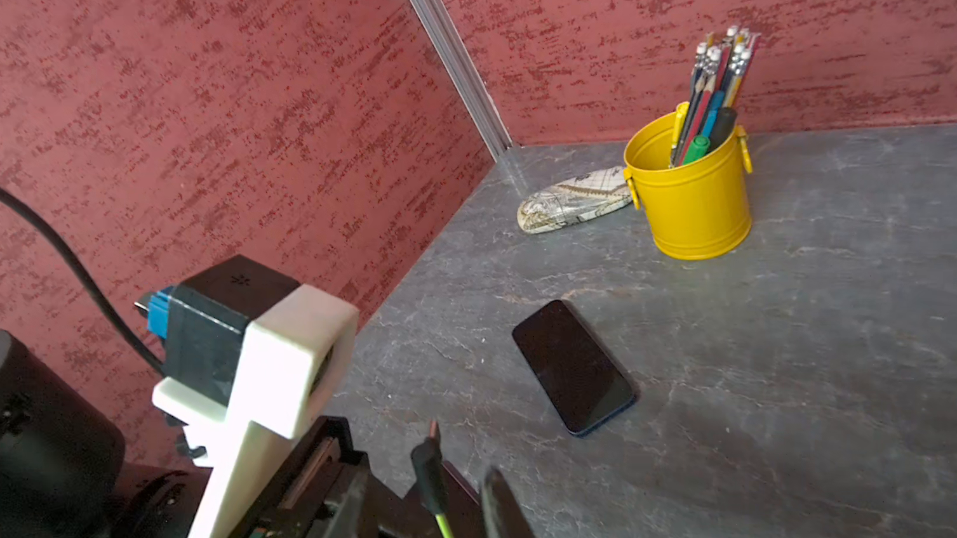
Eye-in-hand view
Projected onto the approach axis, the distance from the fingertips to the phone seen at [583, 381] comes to 10.3 inches.
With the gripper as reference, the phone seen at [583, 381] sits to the right.
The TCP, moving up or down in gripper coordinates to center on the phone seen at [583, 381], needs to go 8.0 inches down.
